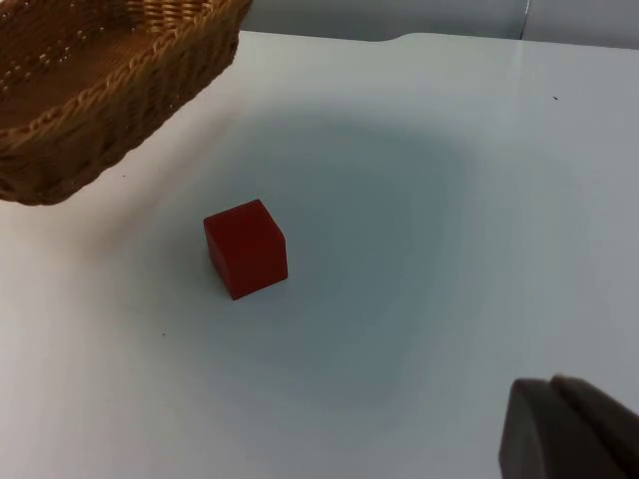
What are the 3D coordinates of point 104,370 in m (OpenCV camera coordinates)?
(-0.156, 0.083, 0.446)

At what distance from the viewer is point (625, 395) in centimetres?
43.5

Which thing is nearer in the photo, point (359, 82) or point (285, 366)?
point (285, 366)

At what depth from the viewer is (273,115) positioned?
0.657 m

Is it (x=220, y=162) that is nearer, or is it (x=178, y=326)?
(x=178, y=326)

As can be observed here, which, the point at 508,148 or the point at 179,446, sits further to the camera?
the point at 508,148

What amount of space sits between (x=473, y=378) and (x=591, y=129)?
34.5 centimetres

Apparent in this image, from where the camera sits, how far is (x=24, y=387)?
1.434 feet

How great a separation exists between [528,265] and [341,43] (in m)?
0.392

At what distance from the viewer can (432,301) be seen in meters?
0.490

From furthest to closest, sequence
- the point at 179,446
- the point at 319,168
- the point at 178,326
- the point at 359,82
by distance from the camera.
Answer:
the point at 359,82 > the point at 319,168 > the point at 178,326 > the point at 179,446

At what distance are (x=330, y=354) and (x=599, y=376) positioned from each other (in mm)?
195

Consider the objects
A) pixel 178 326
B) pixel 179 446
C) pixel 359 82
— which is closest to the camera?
pixel 179 446

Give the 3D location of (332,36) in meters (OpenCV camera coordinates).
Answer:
(0.019, -0.293, 0.813)

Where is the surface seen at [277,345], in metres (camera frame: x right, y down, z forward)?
(-0.031, 0.068, 0.461)

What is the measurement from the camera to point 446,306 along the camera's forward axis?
19.15 inches

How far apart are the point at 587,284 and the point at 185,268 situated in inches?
13.09

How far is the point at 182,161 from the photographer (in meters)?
0.604

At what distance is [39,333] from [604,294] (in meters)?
0.445

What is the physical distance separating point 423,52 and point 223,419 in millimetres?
521

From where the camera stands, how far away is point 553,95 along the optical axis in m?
0.682

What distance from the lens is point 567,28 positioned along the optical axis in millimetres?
769

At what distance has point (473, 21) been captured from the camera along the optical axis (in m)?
0.779
